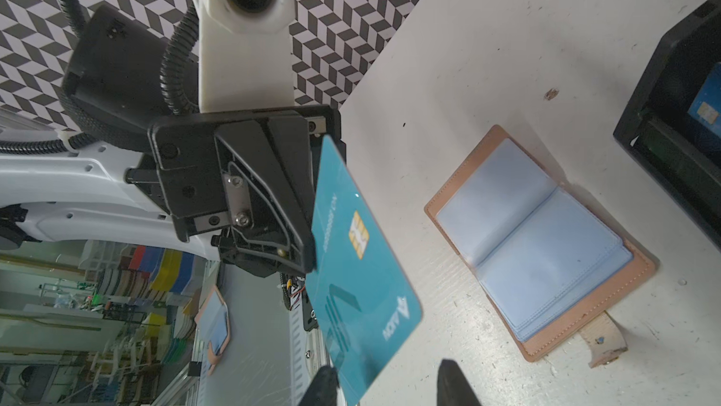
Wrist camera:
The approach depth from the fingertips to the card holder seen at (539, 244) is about 14.6 centimeters.
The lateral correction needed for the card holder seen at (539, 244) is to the right.
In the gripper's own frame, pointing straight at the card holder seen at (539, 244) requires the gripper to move down.
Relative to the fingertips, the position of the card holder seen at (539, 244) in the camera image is higher.
